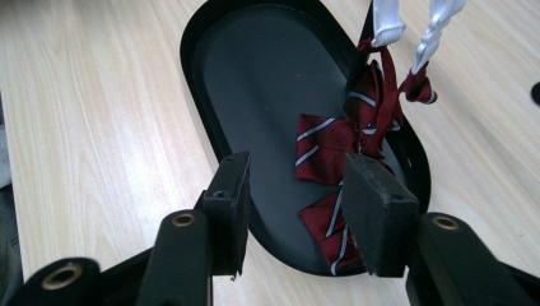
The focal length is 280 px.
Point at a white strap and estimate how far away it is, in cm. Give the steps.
Pixel: (389, 27)
Endpoints: (373, 23), (403, 23)
Size in the image = 403 − 373 = 30 px
Actual size ≈ 1.4 cm
Depth = focal length × actual size / size in the image = 280 × 1.4 / 30 = 13.1 cm
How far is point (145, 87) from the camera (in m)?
0.296
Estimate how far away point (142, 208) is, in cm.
25.1
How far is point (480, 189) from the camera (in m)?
0.236
